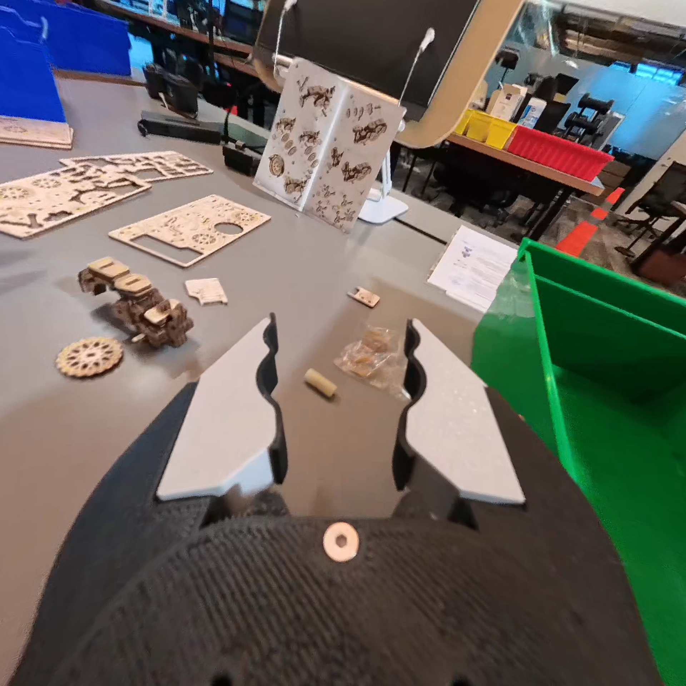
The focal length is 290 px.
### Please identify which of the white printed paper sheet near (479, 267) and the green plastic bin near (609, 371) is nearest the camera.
green plastic bin

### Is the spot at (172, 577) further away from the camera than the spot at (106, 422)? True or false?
False

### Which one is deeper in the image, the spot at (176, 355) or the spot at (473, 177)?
spot at (473, 177)

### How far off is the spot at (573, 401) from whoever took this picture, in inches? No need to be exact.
11

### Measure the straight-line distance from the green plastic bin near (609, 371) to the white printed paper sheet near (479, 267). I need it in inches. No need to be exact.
9

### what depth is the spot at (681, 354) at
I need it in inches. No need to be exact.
10

